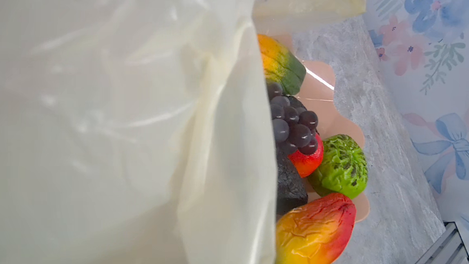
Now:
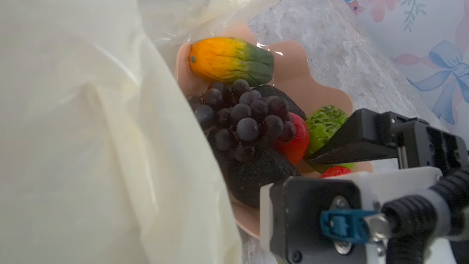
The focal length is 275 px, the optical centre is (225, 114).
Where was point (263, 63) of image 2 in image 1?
[296, 74]
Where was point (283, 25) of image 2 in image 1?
[315, 47]
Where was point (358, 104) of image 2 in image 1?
[363, 144]
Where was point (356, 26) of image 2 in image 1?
[378, 72]
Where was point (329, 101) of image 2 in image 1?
[346, 131]
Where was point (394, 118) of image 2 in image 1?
moved
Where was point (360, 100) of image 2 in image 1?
[365, 141]
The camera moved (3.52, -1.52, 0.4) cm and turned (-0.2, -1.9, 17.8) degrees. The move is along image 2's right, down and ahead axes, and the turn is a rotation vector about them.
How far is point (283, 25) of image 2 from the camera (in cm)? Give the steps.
Match in image 1: (315, 47)
Lens distortion: small, but non-square pixels can throw off triangulation
Depth by eye ≈ 50.6 cm
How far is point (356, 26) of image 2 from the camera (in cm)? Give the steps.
Match in image 1: (378, 72)
Lens distortion: small, but non-square pixels can throw off triangulation
Depth by eye ≈ 63.4 cm
